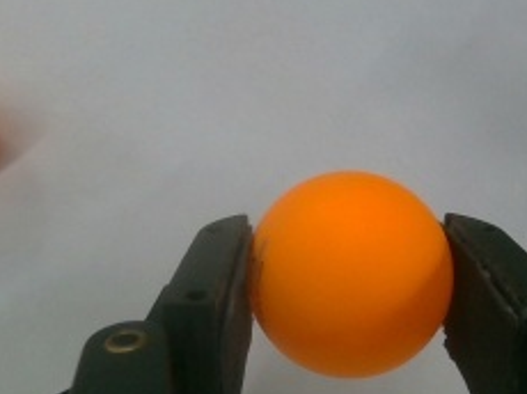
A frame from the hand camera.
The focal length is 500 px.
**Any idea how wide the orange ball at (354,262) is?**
1.3 in

